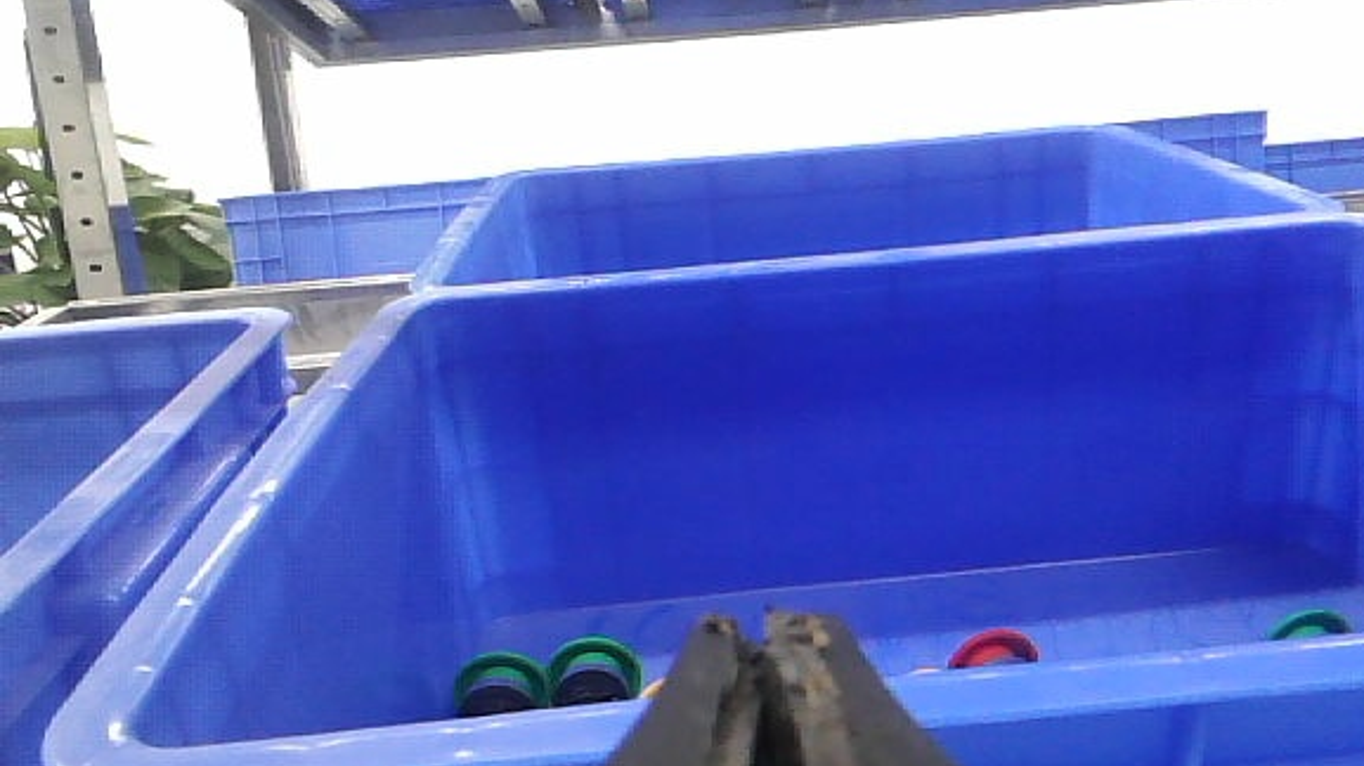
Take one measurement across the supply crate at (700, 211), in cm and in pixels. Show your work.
True size ≈ 43.1 cm
Edges: (448, 233), (1232, 165)
Size in the image = √((1232 − 448)² + (233 − 165)²) = 787 px
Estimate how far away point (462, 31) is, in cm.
203.6
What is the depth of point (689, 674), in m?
0.104
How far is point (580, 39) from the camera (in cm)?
204.3
